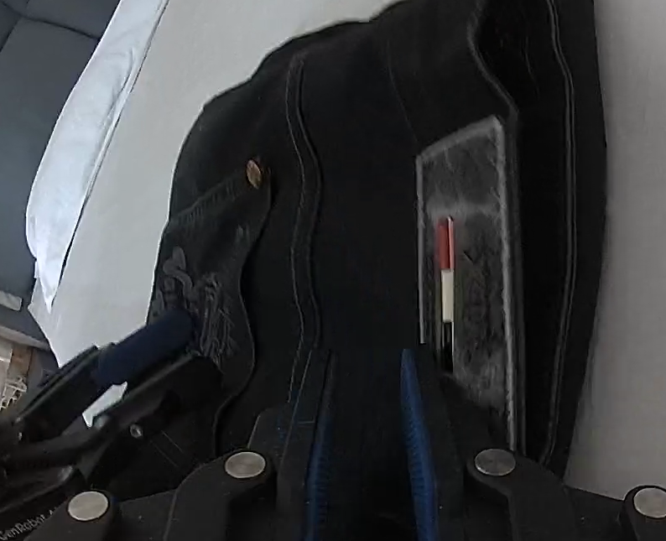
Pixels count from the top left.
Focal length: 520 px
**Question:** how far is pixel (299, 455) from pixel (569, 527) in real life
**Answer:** approx. 0.047 meters

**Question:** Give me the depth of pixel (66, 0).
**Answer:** approx. 1.699 meters

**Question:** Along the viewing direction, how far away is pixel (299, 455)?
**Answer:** approx. 0.088 meters

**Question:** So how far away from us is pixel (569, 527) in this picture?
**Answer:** approx. 0.064 meters

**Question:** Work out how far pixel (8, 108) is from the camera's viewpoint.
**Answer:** approx. 1.681 meters

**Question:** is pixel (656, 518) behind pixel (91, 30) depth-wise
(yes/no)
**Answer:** no

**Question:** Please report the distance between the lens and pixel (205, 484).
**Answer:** approx. 0.079 meters

